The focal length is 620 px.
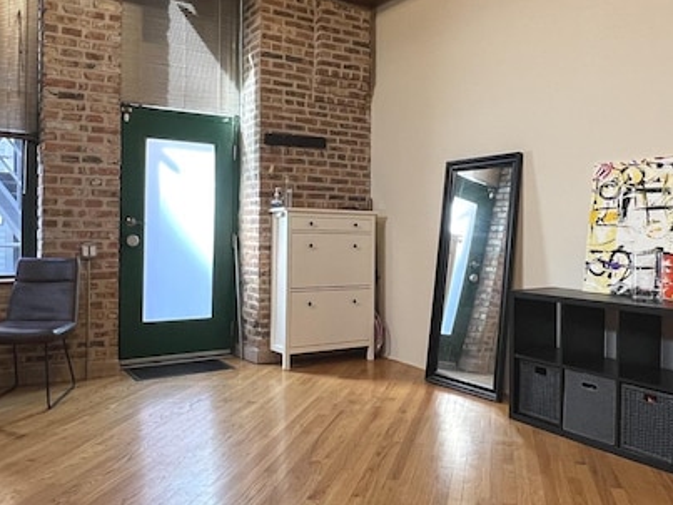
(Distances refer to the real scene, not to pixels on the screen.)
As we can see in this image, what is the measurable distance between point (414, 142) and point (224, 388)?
241 centimetres

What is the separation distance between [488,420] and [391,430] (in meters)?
0.60

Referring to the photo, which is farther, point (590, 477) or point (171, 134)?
point (171, 134)

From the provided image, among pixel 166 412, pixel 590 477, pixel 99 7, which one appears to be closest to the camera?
pixel 590 477

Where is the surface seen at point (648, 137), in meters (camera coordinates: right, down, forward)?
(1.73, -0.63, 3.28)

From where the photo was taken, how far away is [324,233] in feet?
16.4

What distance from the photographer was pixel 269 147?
5196mm

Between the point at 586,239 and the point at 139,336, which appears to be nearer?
the point at 586,239

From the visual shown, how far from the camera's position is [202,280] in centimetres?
545

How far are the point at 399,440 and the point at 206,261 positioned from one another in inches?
108

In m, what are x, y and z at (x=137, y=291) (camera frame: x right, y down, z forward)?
(-1.57, 0.31, 5.19)

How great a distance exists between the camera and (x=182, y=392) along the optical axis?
4.37 m

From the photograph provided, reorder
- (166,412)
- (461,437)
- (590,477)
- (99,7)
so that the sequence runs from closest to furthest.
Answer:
(590,477) → (461,437) → (166,412) → (99,7)

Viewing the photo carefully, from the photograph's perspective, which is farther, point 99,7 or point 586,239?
point 99,7

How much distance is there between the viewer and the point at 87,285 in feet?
15.8

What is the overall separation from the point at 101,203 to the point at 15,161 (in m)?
0.63

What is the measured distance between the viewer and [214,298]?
551 cm

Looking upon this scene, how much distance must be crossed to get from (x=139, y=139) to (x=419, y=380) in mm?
2912

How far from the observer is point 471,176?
4462 millimetres

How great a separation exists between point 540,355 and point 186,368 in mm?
2842

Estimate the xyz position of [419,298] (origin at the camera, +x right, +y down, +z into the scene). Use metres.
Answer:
(0.68, 0.37, 5.00)

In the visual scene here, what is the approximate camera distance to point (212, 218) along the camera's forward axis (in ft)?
17.9

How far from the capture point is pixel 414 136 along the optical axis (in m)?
5.08
